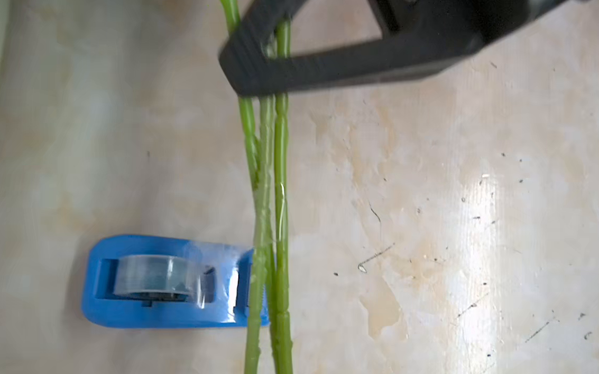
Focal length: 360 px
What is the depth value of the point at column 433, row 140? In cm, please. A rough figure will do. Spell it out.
Thirty centimetres
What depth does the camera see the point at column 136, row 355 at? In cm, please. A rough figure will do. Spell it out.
Twenty-six centimetres
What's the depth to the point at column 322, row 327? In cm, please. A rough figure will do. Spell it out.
Twenty-six centimetres
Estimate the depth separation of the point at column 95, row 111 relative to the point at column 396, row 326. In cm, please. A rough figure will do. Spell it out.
Six centimetres
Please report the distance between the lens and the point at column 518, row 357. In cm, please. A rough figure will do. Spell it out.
Twenty-five centimetres
